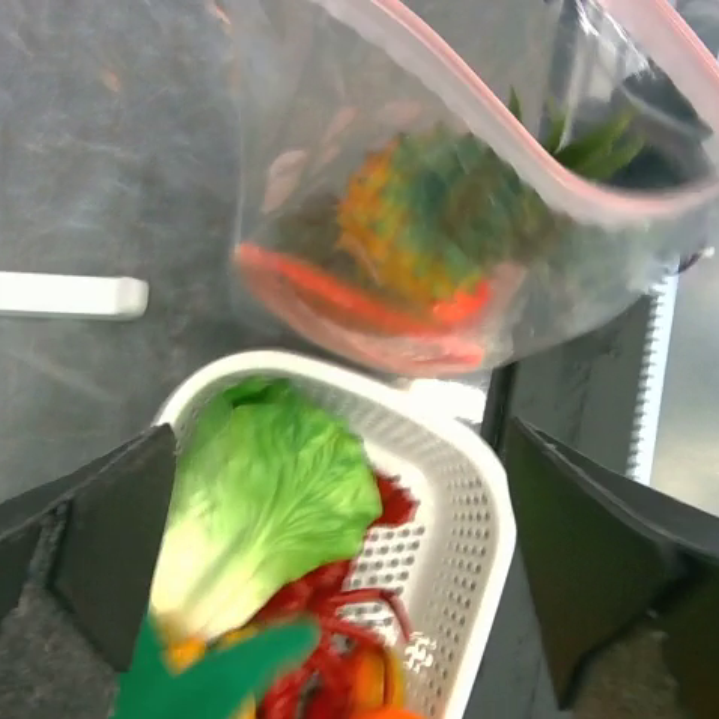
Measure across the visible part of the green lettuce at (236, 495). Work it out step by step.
Actual span ≈ 11.4 cm
Endpoints: (194, 427), (289, 580)
Apparent span = √((289 − 194)² + (580 − 427)²) = 180 px
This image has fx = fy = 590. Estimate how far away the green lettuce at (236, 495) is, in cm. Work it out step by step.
Distance from the camera = focal length × actual span / apparent span = 590 × 11.4 / 180 = 37.4 cm
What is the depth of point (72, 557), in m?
0.09
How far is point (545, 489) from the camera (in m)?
0.12
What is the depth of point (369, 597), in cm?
40.5
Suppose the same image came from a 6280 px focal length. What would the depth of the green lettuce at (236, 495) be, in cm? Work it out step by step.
Distance from the camera = focal length × actual span / apparent span = 6280 × 11.4 / 180 = 397.7 cm
